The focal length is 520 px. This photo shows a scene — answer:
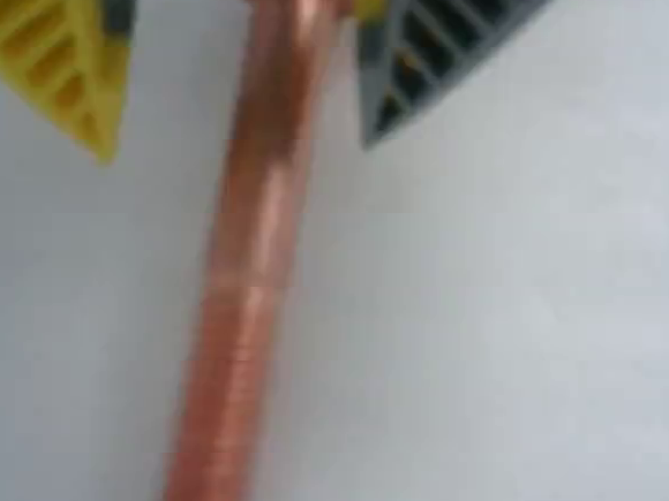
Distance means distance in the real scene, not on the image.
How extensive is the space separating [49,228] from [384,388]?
0.107m

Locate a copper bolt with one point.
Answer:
[255,260]

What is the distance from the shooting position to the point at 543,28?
0.150 meters

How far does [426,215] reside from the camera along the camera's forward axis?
152 mm

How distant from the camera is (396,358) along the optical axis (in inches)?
6.06

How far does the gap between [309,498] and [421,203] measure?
94mm

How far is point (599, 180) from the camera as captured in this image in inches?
6.02

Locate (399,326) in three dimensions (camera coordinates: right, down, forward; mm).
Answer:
(19, 23, 154)

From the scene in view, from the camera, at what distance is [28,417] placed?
0.504ft

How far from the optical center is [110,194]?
151 mm

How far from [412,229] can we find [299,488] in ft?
0.277

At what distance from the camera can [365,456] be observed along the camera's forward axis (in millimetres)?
156

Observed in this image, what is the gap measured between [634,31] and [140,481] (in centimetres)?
19.7

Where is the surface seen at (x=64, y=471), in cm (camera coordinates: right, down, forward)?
(-7.9, 6.5, 15.5)

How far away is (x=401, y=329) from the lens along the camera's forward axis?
154mm
